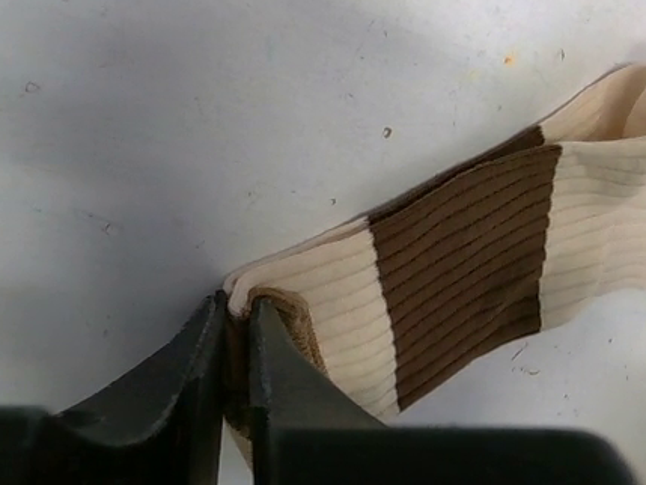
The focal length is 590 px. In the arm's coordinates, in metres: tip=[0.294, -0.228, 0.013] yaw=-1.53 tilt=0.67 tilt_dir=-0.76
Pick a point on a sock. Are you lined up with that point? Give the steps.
Sock: at (621, 192)
Going straight down, the gripper lands at: (237, 308)
Offset right in the image ≈ 0.141 m
Offset up in the image ≈ 0.010 m
Image right, in the arm's axes = (cos(yaw), sin(yaw)) = (cos(-1.53), sin(-1.53)) = (0.041, -0.999)
Image up, in the arm's axes = (-sin(yaw), cos(yaw)) = (0.999, 0.041)
Move = offset right * image right + offset up * image up = 0.141 * (0.041, -0.999) + 0.010 * (0.999, 0.041) = (0.016, -0.140) m
New position = tip + move = (0.294, -0.228) + (0.016, -0.140) = (0.310, -0.368) m
Length of the move = sqrt(0.016^2 + (-0.140)^2) = 0.141 m
Lined up (within 0.02 m)? 0.141 >= 0.02, so no
